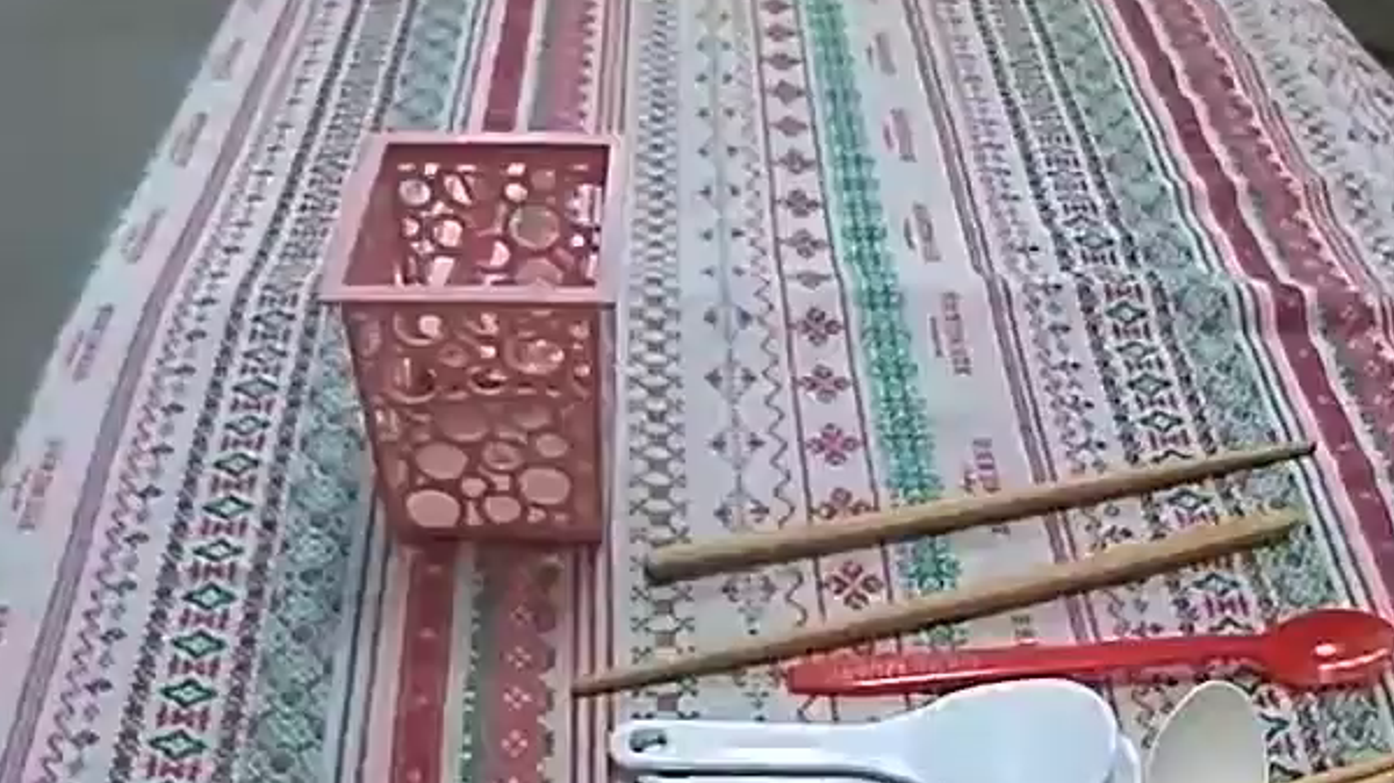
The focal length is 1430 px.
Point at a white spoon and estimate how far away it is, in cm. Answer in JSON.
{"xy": [1206, 751], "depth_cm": 37.1}
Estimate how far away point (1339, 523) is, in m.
0.440
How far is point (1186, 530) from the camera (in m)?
0.435
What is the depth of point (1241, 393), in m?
0.480
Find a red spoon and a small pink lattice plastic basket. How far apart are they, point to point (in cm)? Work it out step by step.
Red spoon: pixel (1323, 647), depth ≈ 40.0 cm
Small pink lattice plastic basket: pixel (496, 405), depth ≈ 39.9 cm
Difference in the image plane ≈ 26.1 cm
Depth difference = 40.0 − 39.9 = 0.1 cm
Total distance = √(difference in the image plane² + depth difference²) = √(26.1² + 0.1²) = 26.1 cm
